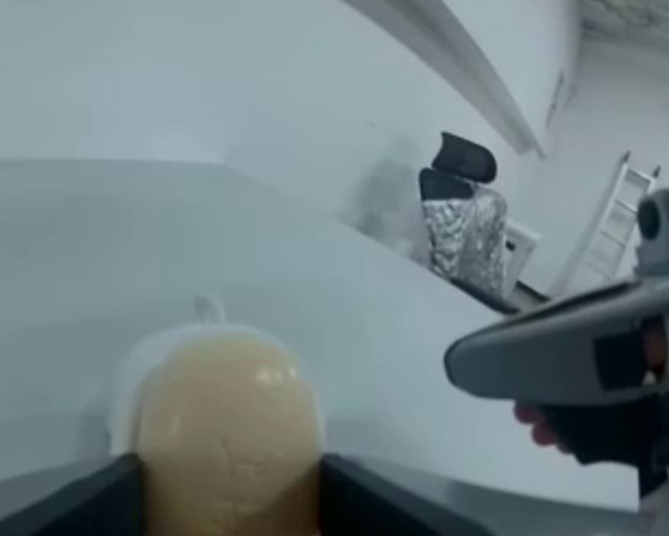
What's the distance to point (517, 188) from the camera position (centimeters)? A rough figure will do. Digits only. 338
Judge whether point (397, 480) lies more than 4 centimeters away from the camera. Yep.
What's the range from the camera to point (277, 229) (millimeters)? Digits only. 474
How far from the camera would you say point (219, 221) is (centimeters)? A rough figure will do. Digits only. 43
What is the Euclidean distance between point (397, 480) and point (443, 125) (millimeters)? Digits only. 1823
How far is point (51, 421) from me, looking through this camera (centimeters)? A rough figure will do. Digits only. 11
